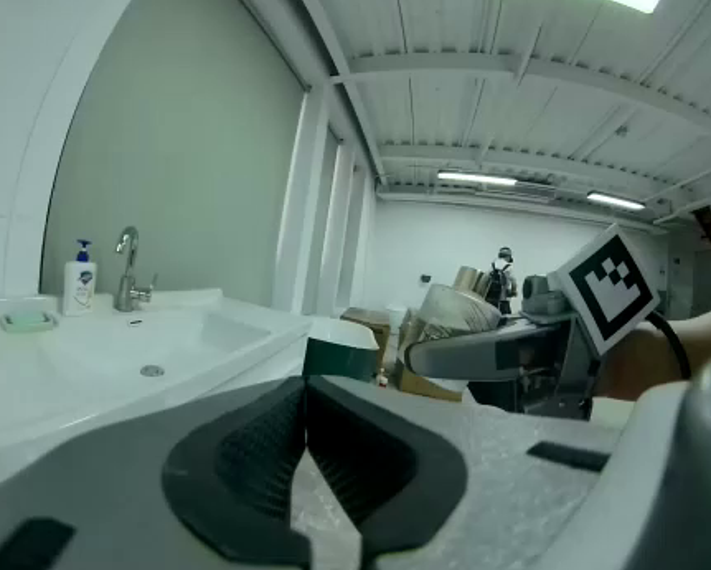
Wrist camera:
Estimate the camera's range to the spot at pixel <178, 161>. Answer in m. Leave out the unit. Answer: 0.834
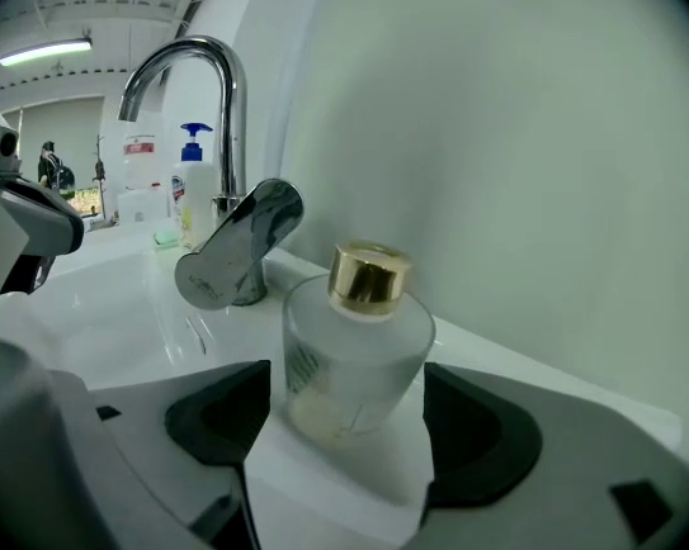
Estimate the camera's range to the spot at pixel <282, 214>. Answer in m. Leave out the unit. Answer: 0.097
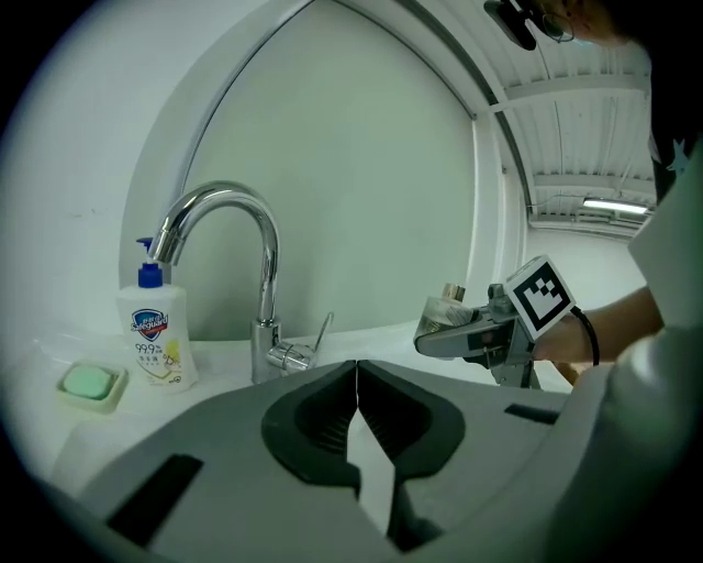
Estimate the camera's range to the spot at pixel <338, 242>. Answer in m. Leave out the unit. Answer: 0.483
